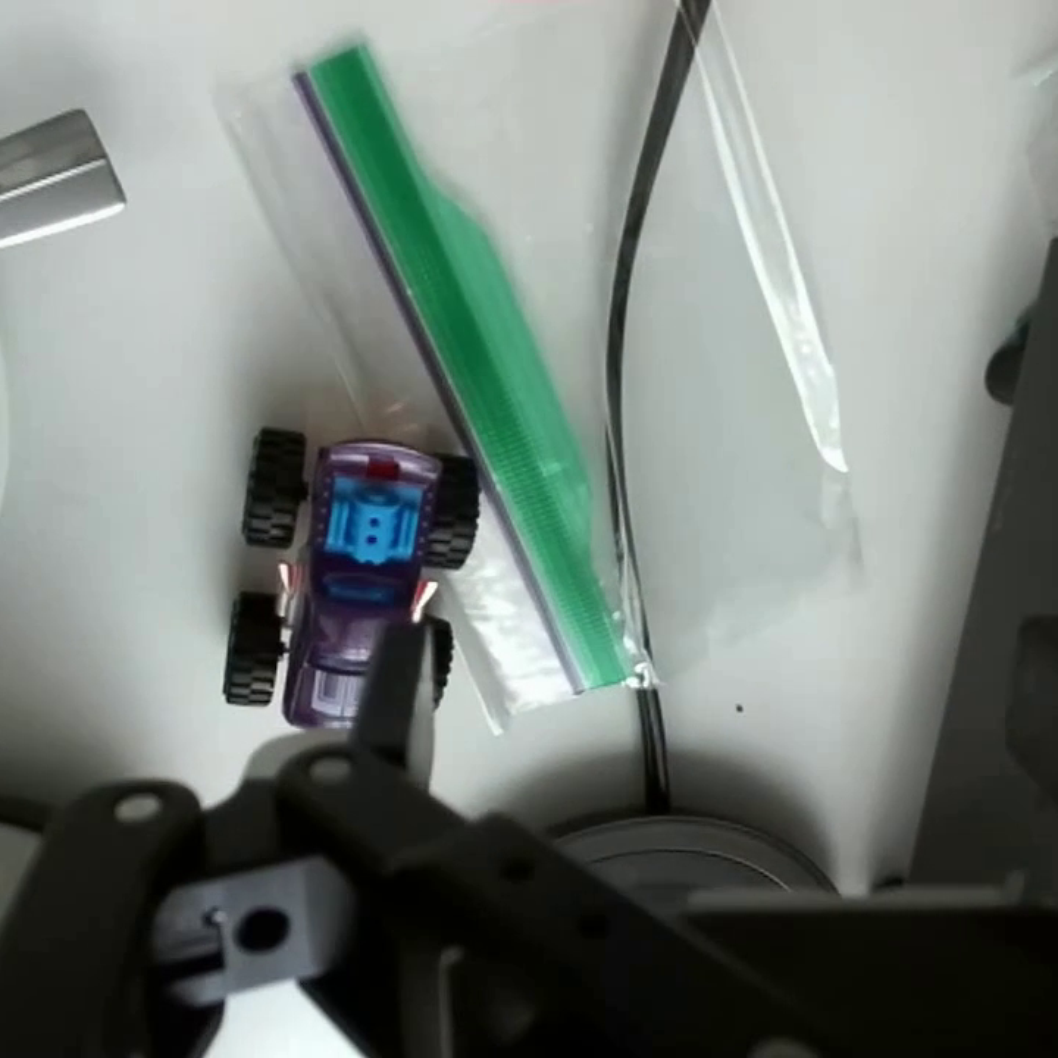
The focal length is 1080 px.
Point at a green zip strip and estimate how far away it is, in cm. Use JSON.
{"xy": [448, 266], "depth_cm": 24.5}
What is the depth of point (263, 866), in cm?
11.1
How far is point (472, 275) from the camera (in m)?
0.25
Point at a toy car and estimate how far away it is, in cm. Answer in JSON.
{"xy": [390, 494], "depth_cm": 21.8}
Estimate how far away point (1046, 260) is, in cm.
26.0
